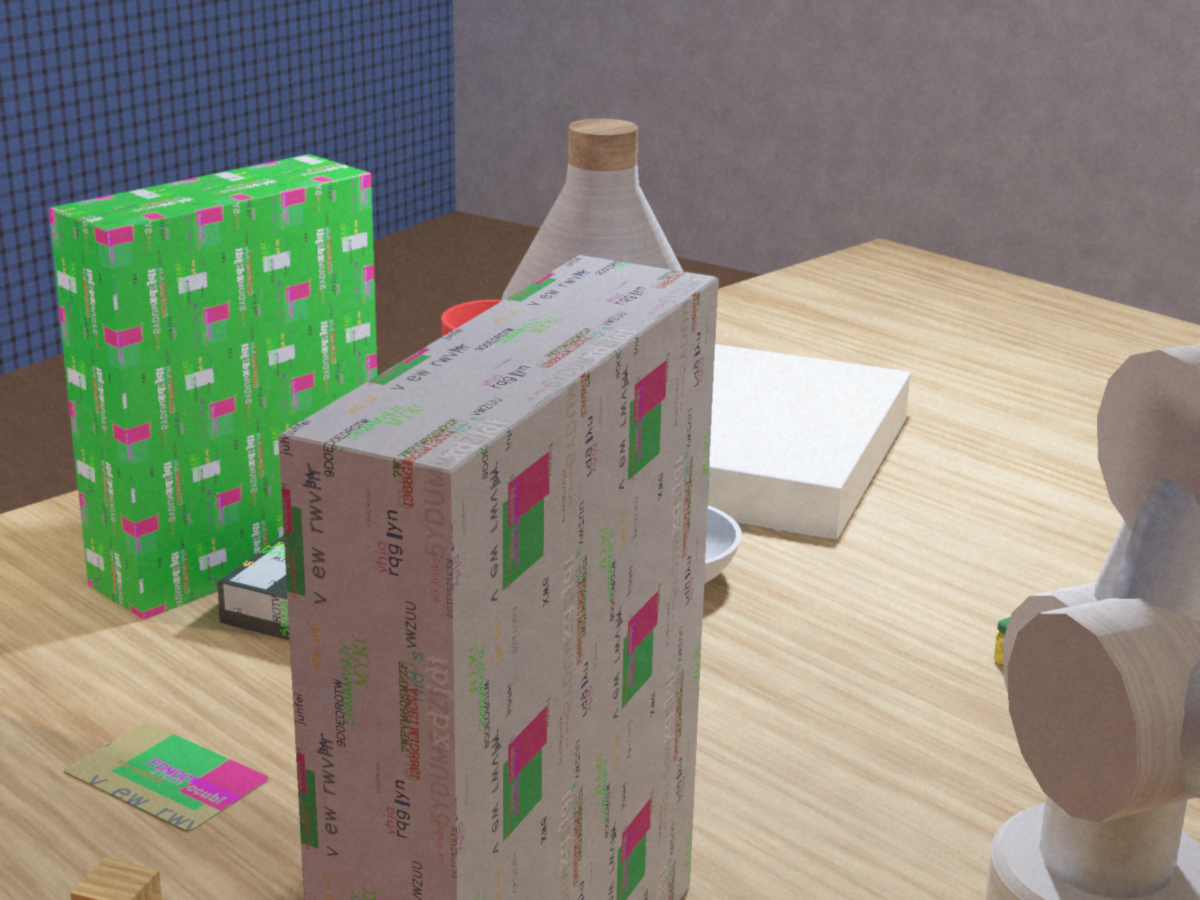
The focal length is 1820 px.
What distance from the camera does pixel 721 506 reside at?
1144 mm

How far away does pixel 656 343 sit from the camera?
0.65 metres

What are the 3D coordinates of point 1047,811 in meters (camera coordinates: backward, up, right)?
(-0.763, -0.152, 0.188)

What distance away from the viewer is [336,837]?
59.5 centimetres

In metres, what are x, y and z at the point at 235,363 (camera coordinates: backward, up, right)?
(-1.010, 0.048, -0.202)

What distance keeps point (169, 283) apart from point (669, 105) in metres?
3.71

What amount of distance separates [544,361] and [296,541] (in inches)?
4.16

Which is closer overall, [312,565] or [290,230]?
[312,565]

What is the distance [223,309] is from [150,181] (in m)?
3.22

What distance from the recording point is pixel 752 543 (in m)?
1.12

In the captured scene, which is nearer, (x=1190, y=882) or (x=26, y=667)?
(x=1190, y=882)

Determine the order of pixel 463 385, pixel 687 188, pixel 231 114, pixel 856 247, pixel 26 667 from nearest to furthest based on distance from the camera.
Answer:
pixel 463 385 < pixel 26 667 < pixel 856 247 < pixel 231 114 < pixel 687 188

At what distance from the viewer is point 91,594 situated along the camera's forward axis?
3.422 ft

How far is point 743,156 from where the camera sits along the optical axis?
449.4 cm

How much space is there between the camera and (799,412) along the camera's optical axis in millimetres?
1220

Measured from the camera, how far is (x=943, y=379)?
138.5 centimetres

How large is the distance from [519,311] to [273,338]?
40.4 cm

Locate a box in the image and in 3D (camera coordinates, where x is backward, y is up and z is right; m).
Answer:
(205, 360), at (-0.994, 0.049, -0.216)
